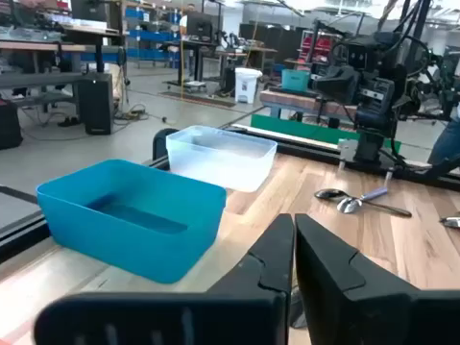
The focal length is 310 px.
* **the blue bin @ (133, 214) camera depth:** 17.2 in
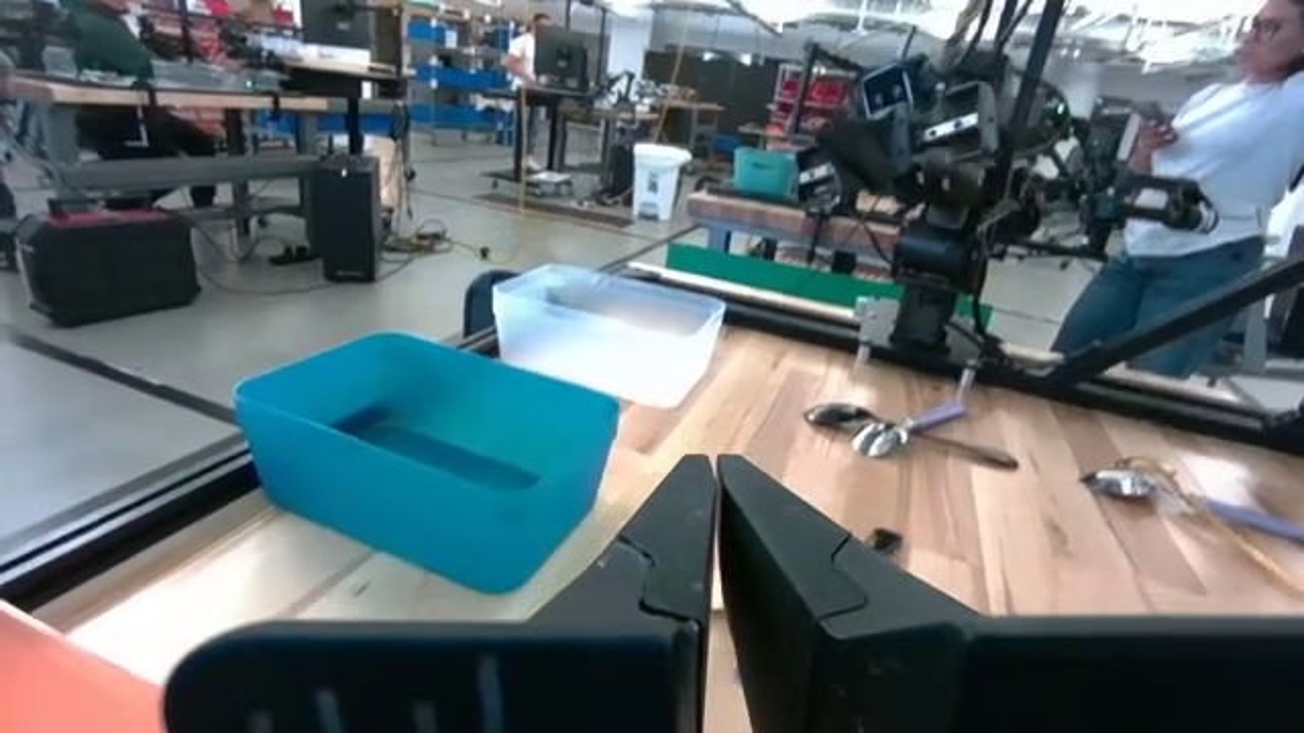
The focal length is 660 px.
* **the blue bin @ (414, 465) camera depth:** 12.2 in
